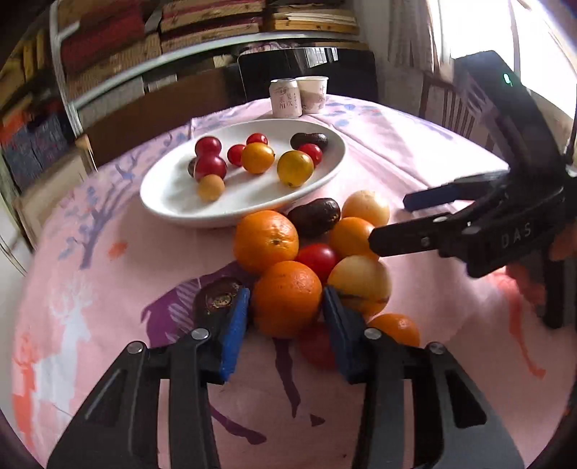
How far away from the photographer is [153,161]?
0.378 metres

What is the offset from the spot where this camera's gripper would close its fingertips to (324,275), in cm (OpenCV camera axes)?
(2.5, -1.1, 0.8)

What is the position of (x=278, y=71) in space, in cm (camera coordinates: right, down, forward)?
(-3.8, -87.1, 92.7)

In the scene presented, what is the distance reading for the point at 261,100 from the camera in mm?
573

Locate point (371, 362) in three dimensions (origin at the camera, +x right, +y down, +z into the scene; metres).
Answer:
(0.030, 0.044, 0.065)

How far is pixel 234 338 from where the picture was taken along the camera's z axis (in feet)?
0.276

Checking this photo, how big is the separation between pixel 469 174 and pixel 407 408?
0.314m

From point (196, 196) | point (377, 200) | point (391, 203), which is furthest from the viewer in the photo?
point (196, 196)

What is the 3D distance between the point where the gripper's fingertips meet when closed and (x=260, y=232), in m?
0.043

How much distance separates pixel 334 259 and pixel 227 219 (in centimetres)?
8.4

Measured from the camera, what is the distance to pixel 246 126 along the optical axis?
33.7 cm

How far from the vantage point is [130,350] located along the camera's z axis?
0.062 m

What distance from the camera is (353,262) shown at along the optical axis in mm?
124

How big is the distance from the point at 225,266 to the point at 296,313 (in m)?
0.088

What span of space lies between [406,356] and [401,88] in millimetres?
1688

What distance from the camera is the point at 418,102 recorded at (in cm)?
109.0

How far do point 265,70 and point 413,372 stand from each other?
1.243 metres

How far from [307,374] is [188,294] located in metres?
0.108

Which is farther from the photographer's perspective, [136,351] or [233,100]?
[233,100]

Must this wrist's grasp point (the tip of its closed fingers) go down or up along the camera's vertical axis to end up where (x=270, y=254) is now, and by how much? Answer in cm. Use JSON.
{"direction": "up", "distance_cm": 2.4}

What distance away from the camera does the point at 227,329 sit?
83 mm

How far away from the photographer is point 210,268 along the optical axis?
176mm

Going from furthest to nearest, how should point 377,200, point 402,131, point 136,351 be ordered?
point 402,131, point 377,200, point 136,351

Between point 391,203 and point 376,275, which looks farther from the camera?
point 391,203

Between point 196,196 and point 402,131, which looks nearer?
point 196,196

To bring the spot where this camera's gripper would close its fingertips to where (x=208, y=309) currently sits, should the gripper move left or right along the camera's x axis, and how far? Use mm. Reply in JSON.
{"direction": "left", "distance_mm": 48}

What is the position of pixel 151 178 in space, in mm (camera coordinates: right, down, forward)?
(-174, -77, 243)
